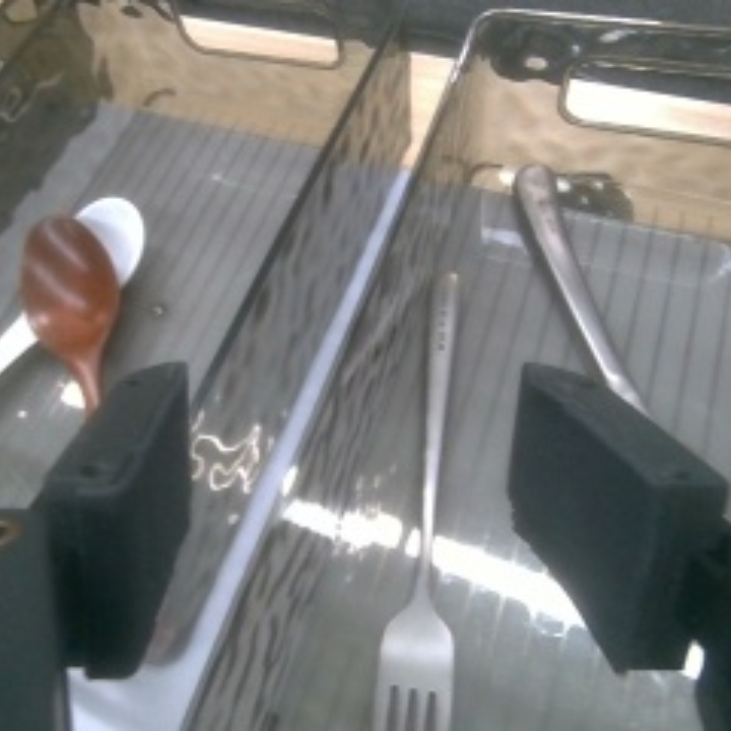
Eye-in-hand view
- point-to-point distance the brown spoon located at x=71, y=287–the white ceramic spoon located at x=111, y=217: 1.6 inches
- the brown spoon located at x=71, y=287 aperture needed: 1.5 inches
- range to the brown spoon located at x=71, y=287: 10.6 inches
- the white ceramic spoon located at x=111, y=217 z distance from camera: 11.4 inches
